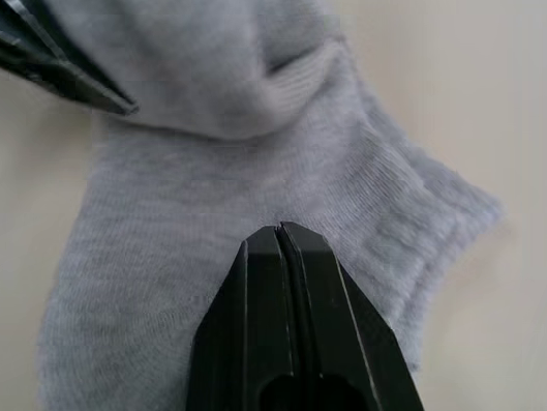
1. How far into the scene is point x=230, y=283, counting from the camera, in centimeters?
7.1
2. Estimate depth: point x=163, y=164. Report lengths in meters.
0.099
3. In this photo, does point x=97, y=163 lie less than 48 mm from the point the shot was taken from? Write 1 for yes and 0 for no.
0
